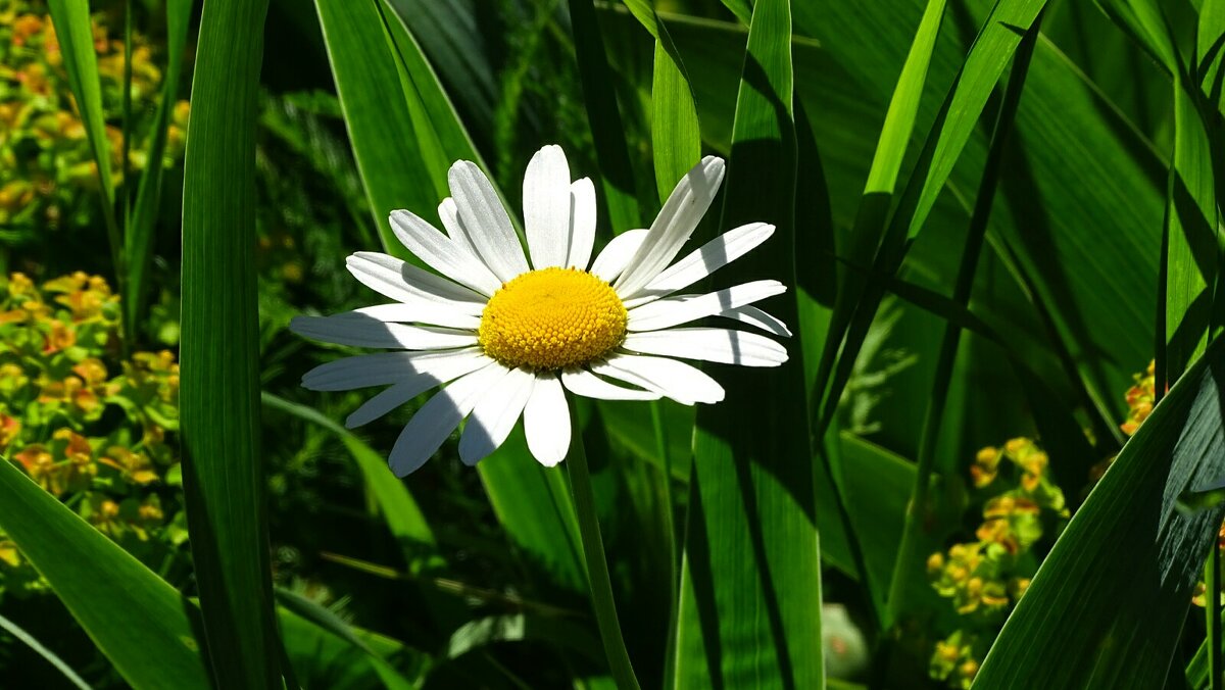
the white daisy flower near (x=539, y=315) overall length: 62 mm.
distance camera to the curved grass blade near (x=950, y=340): 269 mm.
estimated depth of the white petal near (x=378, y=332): 207 mm.
